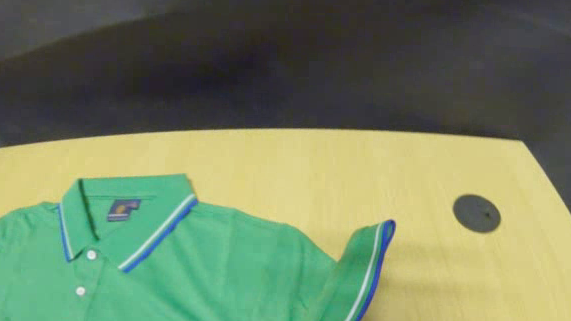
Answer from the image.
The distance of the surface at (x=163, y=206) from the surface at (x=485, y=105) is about 16 inches.
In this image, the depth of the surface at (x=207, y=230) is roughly 11 inches.
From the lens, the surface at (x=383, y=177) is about 13 inches away.
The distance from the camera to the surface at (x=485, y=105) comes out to 14 inches.
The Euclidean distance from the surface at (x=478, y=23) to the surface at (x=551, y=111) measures 7 inches.
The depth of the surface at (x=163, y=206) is 12 inches.
